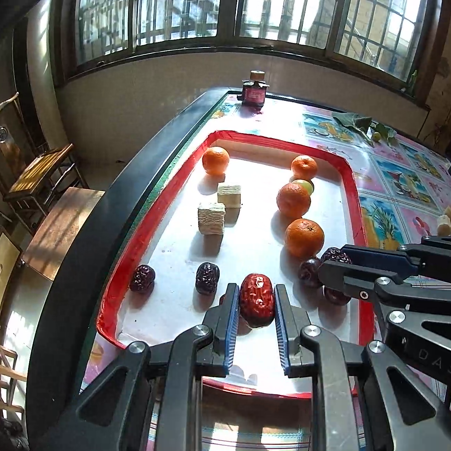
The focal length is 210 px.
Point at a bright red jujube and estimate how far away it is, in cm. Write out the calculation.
Location: (256, 301)
Opposite edges: (257, 273), (257, 328)
Size in pixels = 328 − 273 = 55 px
Actual size ≈ 3.3 cm
Depth = focal length × actual size / size in pixels = 210 × 3.3 / 55 = 12.6 cm
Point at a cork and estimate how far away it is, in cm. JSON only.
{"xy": [257, 76], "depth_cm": 39.7}
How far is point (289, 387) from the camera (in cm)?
13.1
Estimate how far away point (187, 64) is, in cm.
89.5
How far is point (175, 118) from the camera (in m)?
0.370
